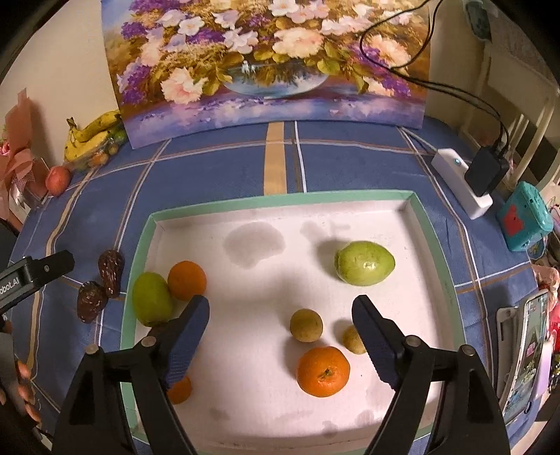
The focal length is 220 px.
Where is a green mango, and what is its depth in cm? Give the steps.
Location: (362, 263)
Endpoints: (364, 240), (364, 286)
Size in pixels = 286 - 240 = 46 px
Real size ≈ 3.6 cm
Depth = focal length · real size / size in pixels = 220 · 3.6 / 46 = 17.2 cm
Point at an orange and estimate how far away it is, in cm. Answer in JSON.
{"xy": [323, 368], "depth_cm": 12.1}
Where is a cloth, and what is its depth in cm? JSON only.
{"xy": [104, 210], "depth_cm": 26.1}
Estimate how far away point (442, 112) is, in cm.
33.8
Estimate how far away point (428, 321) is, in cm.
15.5
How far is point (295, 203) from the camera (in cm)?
21.1
